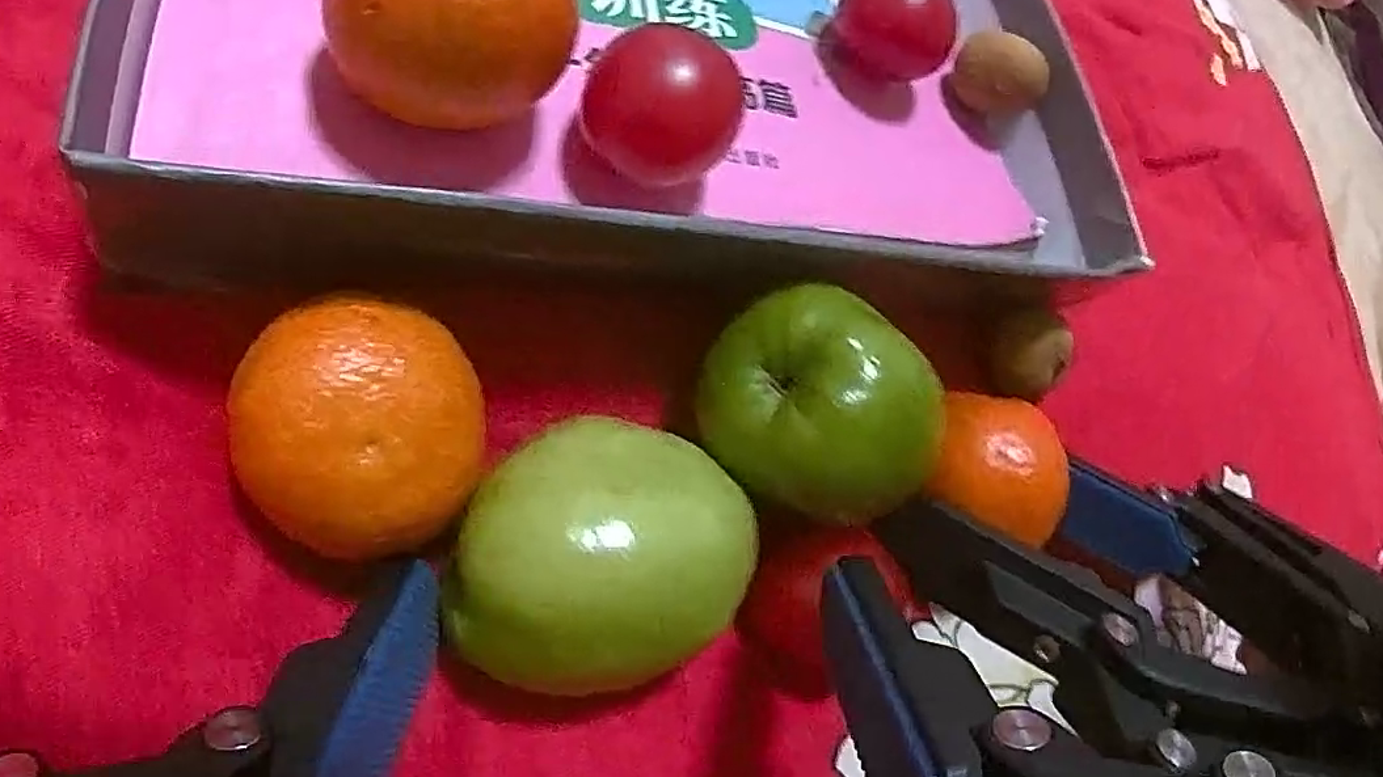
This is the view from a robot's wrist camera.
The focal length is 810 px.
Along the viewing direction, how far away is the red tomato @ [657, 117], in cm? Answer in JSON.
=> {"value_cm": 13.1}
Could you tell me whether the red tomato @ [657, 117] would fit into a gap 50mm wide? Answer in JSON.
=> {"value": true}
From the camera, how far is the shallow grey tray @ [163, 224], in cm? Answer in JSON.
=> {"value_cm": 9.3}
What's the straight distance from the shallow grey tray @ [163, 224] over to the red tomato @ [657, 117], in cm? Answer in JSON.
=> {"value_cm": 7.9}
